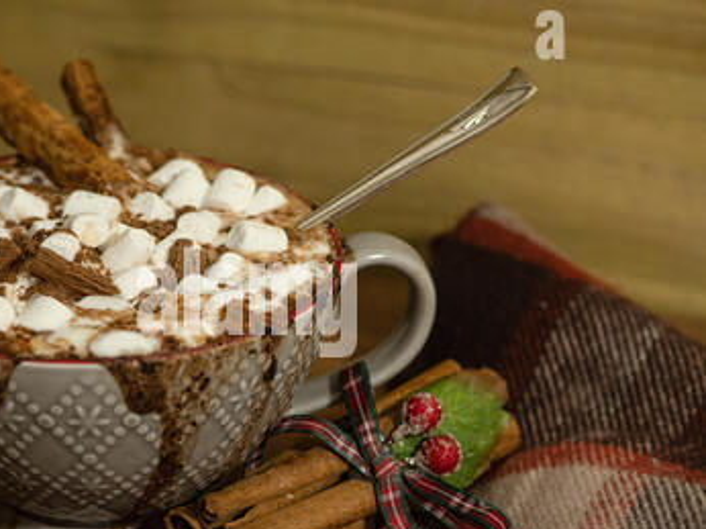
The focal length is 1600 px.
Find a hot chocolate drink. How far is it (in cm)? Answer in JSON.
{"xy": [92, 256], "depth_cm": 36.7}
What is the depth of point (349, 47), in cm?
53.3
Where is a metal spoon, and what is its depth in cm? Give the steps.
Location: (433, 143)
Endpoints: (298, 227), (531, 82)
Apparent span = sqrt((531 - 298)^2 + (227 - 82)^2) = 274 px
Real span ≈ 6.7 cm
Distance = focal length * real span / apparent span = 1600 * 6.7 / 274 = 39.1 cm
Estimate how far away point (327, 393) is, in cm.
41.2
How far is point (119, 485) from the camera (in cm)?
36.0
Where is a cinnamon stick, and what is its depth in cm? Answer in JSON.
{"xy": [35, 125], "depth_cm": 41.2}
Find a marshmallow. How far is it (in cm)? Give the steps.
Location: (123, 344)
Endpoints: (90, 344), (160, 342)
Apparent span = sqrt((160 - 90)^2 + (344 - 342)^2) = 70 px
Real span ≈ 1.5 cm
Distance = focal length * real span / apparent span = 1600 * 1.5 / 70 = 34.3 cm
